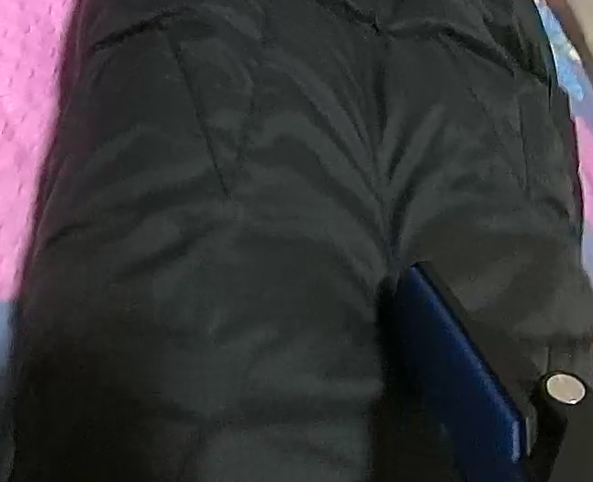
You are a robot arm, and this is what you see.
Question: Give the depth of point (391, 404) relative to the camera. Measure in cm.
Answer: 10.0 centimeters

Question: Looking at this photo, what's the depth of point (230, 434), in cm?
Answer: 8.7 centimeters

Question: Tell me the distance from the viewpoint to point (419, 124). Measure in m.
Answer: 0.132 meters

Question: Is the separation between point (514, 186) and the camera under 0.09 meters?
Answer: no

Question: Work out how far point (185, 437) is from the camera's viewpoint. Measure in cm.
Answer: 8.6 centimeters

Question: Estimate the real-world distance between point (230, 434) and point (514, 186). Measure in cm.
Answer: 9.7 centimeters

